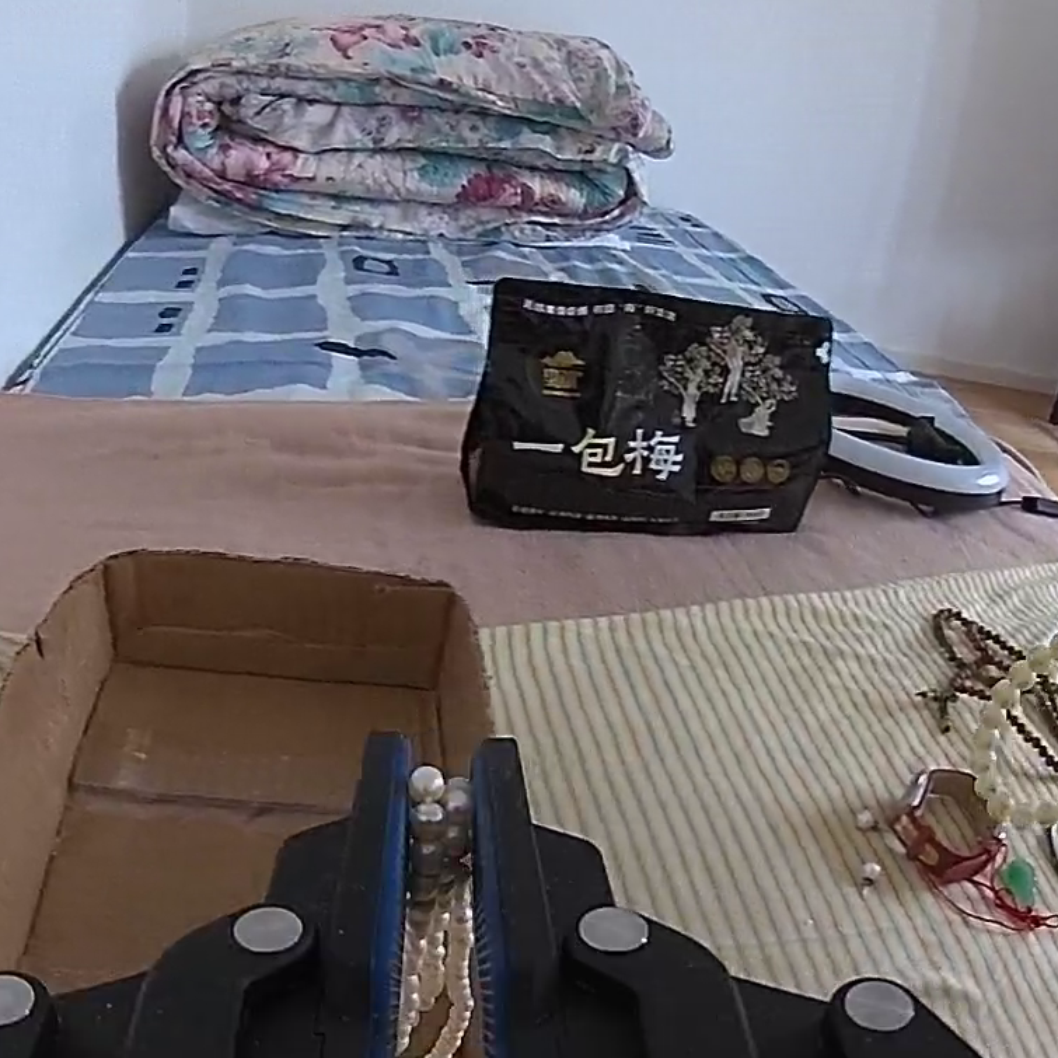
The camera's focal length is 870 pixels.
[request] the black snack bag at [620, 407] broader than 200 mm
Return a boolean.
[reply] false
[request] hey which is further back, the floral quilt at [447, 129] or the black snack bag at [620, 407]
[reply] the floral quilt
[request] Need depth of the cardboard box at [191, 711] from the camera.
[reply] 0.363 m
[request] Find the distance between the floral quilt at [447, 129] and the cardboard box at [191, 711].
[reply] 1.005 m
